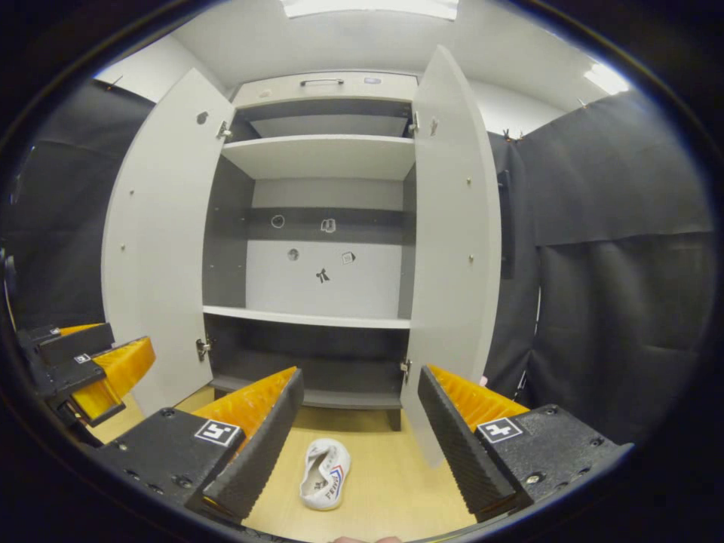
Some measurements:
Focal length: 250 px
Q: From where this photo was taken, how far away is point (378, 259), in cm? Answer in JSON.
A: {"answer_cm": 73.1}
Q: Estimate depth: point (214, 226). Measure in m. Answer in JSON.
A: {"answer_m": 0.507}
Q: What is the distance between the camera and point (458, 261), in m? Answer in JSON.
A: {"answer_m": 0.273}
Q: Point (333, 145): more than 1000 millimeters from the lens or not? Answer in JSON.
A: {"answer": false}
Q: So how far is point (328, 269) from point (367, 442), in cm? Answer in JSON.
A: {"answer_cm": 56.0}
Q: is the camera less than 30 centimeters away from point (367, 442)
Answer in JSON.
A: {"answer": false}
